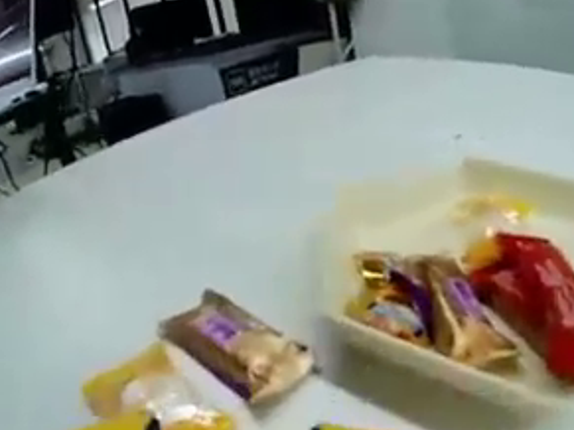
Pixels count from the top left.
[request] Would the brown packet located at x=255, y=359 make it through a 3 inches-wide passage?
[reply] yes
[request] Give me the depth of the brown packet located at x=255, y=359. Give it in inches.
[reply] 7.2 inches
